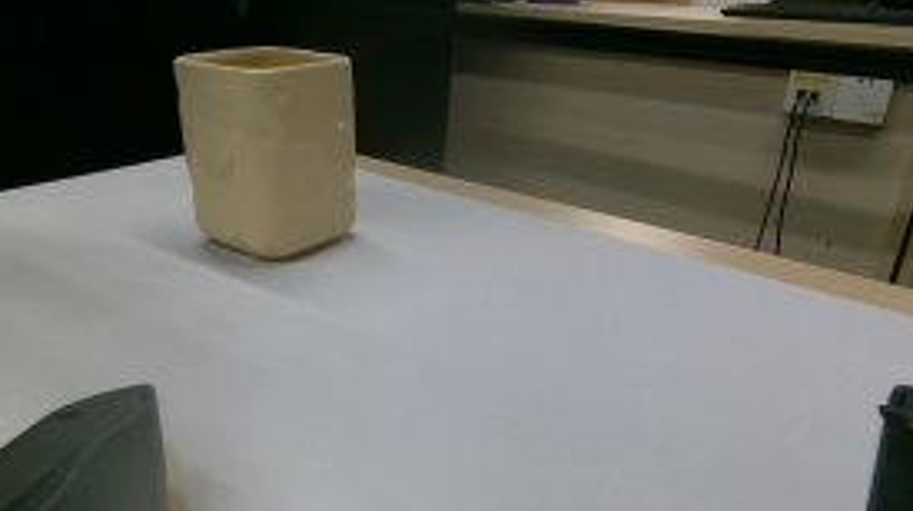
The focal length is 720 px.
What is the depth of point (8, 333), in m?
0.344
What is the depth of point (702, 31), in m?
1.074
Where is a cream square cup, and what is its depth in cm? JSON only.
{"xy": [263, 94], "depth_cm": 37.9}
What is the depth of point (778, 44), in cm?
101.7
